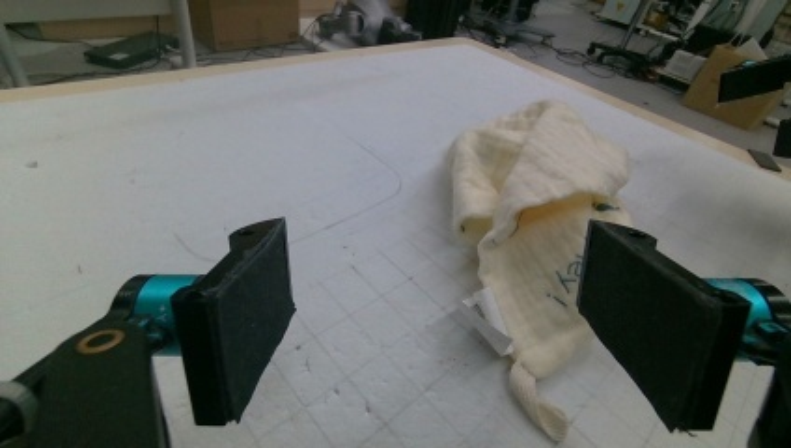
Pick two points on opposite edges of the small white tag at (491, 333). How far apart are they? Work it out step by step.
Real size ≈ 2.7 cm
Opposite edges: (474, 298), (502, 355)
Apparent size = √((502 - 474)² + (355 - 298)²) = 64 px
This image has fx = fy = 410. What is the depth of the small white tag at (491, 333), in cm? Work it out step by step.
Depth = focal length · real size / apparent size = 410 · 2.7 / 64 = 17.3 cm
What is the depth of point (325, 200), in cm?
25.1
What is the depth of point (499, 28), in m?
3.176
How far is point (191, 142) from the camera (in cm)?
27.9
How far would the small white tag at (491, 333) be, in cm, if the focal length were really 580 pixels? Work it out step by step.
Depth = focal length · real size / apparent size = 580 · 2.7 / 64 = 24.5 cm
